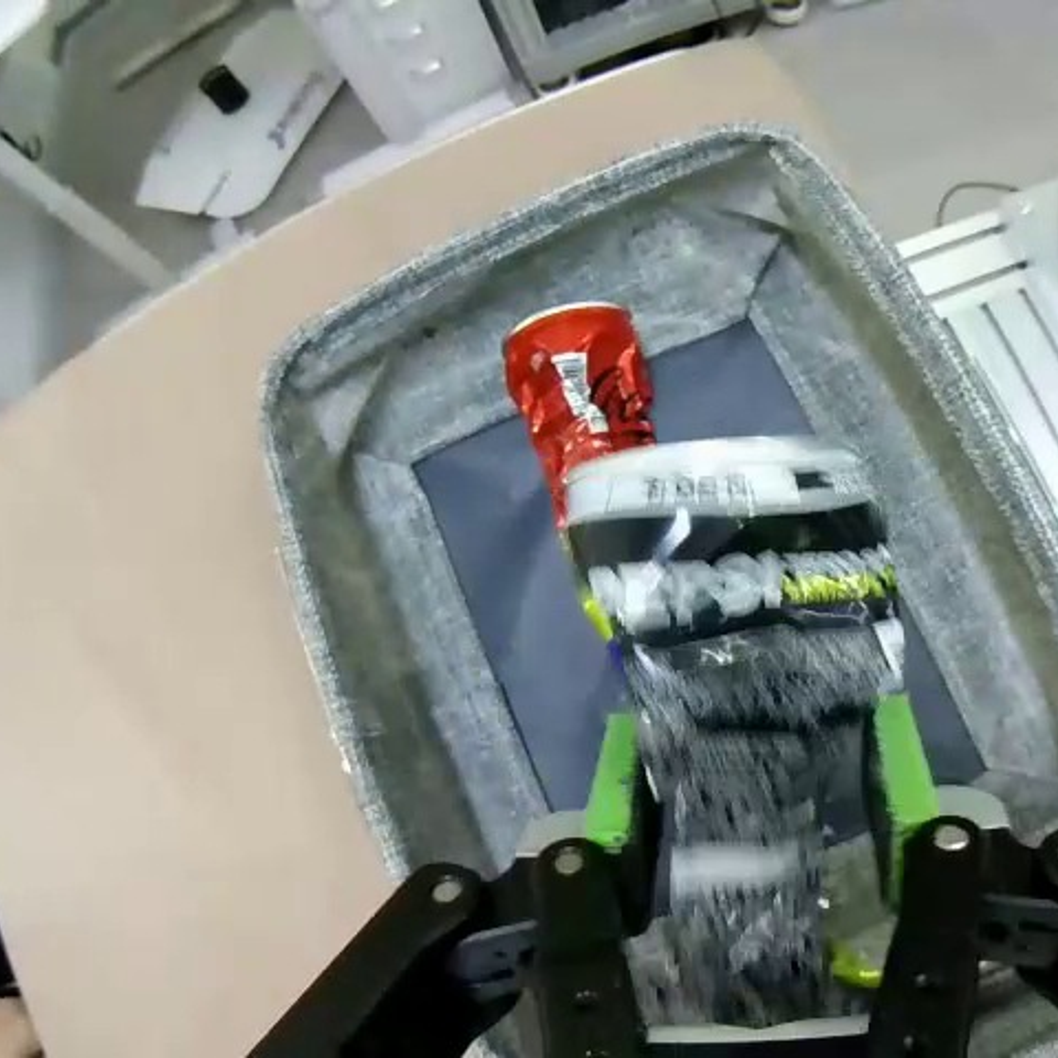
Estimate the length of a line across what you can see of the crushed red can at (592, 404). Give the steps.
Real size ≈ 4.7 cm
Opposite edges: (529, 427), (649, 384)
Apparent size = √((649 − 529)² + (427 − 384)²) = 127 px
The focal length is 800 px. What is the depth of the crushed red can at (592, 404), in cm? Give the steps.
Depth = focal length × real size ÷ apparent size = 800 × 4.7 ÷ 127 = 29.6 cm
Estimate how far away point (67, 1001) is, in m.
0.323
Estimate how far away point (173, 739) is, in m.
0.340
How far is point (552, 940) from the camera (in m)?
0.091
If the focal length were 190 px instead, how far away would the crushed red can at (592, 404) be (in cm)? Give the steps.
Depth = focal length × real size ÷ apparent size = 190 × 4.7 ÷ 127 = 7.0 cm
